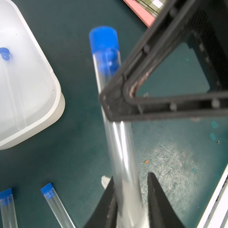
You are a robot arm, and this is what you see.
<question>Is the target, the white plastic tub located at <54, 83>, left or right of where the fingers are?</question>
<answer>left</answer>
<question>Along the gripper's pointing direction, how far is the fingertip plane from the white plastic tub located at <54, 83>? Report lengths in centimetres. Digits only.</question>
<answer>13</answer>
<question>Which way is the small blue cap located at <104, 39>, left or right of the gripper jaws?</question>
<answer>left</answer>
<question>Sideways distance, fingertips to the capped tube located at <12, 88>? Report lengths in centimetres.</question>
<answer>left 23</answer>
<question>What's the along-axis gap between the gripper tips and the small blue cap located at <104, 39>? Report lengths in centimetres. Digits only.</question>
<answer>1</answer>
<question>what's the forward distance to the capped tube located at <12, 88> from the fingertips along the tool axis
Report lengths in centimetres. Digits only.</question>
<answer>17</answer>
